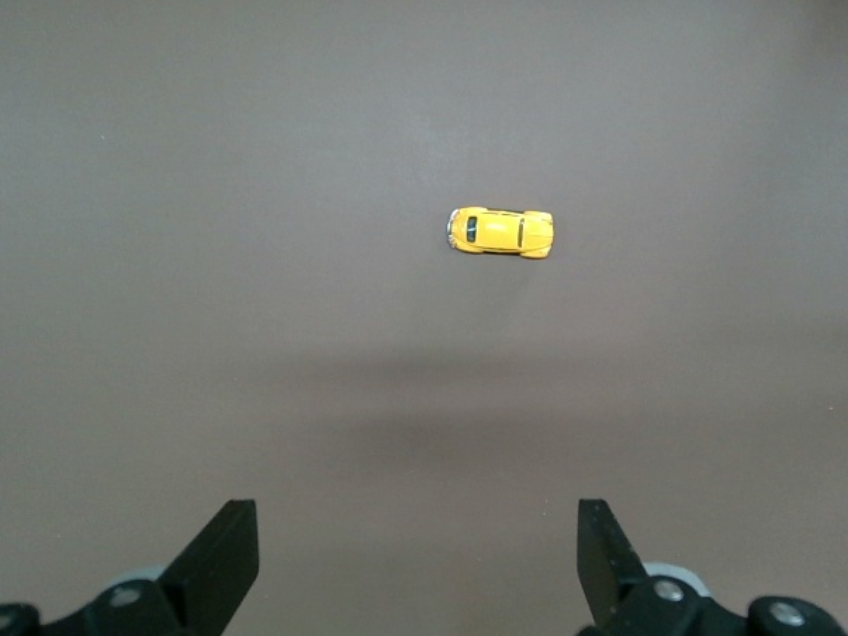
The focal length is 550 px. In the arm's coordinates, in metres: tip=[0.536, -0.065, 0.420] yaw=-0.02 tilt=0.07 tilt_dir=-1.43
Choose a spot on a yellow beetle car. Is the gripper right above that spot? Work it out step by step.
Yellow beetle car: at (476, 228)
Going straight down, the gripper lands at: (440, 298)
Gap right in the picture ≈ 0.039 m
Gap up in the picture ≈ 0.074 m
Picture right, in the arm's axes = (cos(yaw), sin(yaw)) = (cos(-0.02), sin(-0.02)) = (1.000, -0.020)
Picture up, in the arm's axes = (-sin(yaw), cos(yaw)) = (0.020, 1.000)
Move = gap right × picture right + gap up × picture up = 0.039 × (1.000, -0.020) + 0.074 × (0.020, 1.000) = (0.040, 0.073) m
Target = tip + move = (0.536, -0.065) + (0.040, 0.073) = (0.576, 0.008) m
Distance to move = √(0.040² + 0.073²) = 0.083 m
Lined up (within 0.02 m)? 0.083 ≥ 0.02, so no
